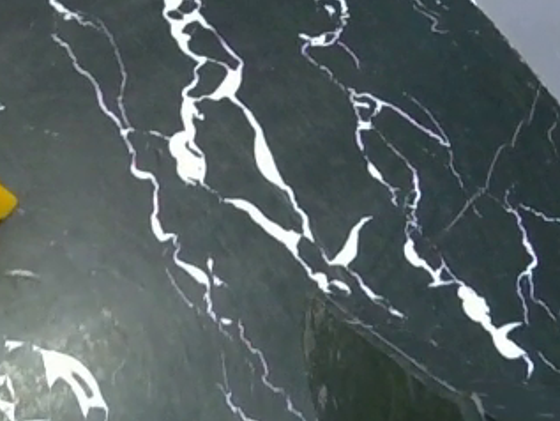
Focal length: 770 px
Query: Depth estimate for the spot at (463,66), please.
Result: about 324 millimetres
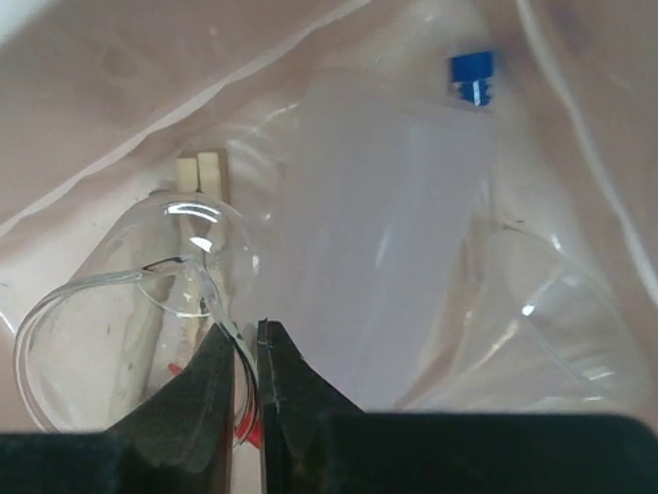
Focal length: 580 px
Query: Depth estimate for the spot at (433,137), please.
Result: about 202 millimetres
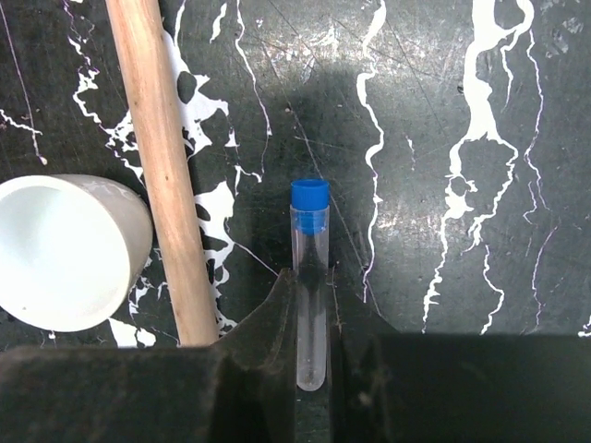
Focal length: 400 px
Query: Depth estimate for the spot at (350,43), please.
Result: about 128 millimetres
